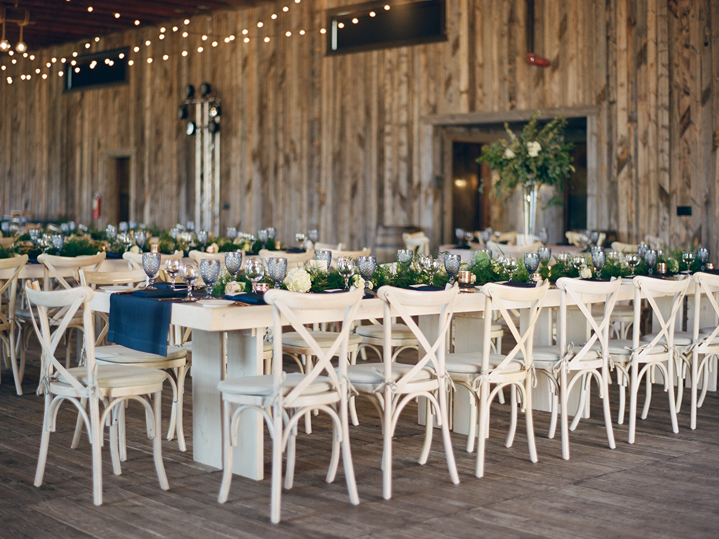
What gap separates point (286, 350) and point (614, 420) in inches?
78.5

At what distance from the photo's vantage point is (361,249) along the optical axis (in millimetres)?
12352

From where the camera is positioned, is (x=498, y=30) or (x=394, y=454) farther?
(x=498, y=30)

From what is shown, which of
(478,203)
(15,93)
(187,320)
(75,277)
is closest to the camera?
(187,320)

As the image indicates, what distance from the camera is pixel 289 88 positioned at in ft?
42.2

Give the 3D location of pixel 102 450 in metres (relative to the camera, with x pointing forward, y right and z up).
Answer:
(4.24, -1.27, -0.89)

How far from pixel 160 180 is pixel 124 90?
1939 mm

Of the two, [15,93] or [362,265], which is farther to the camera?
[15,93]

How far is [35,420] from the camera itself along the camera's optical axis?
187 inches

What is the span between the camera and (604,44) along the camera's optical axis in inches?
390

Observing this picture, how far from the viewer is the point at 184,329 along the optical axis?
5.68m

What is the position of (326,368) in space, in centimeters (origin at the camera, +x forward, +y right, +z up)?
(330, -13, -38)

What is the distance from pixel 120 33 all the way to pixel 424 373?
1352 cm

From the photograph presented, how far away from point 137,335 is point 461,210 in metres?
8.89

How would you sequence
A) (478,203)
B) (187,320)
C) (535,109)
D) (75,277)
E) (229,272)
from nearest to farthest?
(187,320), (229,272), (75,277), (535,109), (478,203)

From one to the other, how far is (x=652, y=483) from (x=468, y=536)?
43.3 inches

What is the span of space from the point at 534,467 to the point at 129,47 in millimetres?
13239

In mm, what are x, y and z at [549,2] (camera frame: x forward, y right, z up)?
(10258, 2280, 3206)

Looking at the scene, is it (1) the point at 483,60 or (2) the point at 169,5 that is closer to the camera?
(1) the point at 483,60

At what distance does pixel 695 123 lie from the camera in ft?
30.5

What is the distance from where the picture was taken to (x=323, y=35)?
12.5 metres

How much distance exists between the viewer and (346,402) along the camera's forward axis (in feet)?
11.2

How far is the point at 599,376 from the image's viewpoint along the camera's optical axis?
430cm
